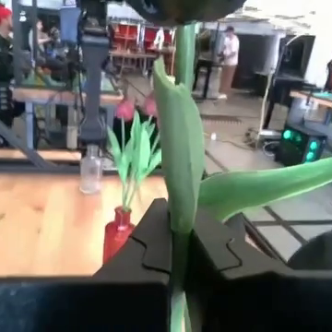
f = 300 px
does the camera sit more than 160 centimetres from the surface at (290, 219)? yes
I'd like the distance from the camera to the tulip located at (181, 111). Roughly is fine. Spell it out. nine centimetres
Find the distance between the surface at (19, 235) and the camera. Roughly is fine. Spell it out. sixty centimetres
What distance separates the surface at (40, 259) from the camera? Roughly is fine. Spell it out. fifty-five centimetres
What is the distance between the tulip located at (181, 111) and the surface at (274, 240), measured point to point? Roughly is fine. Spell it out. two hundred thirty-four centimetres
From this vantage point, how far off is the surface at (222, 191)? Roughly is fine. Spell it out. thirteen centimetres
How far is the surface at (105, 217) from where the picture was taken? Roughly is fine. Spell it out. seventy-one centimetres
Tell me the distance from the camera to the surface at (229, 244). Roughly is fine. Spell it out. seven centimetres
